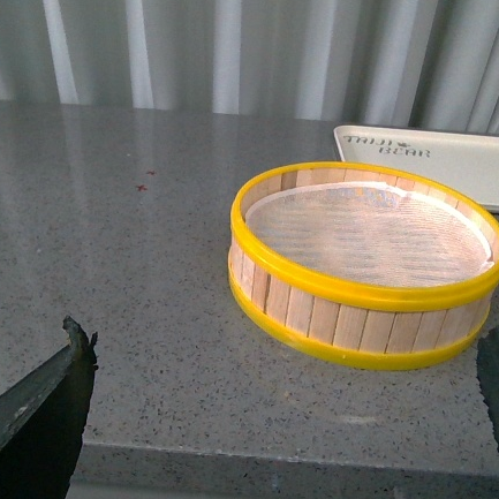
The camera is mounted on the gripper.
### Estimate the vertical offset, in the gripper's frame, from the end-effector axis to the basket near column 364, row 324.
Down 11.7 cm.

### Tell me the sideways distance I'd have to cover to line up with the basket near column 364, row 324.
Right 7.2 cm.

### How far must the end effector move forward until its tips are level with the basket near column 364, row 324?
15.9 cm.

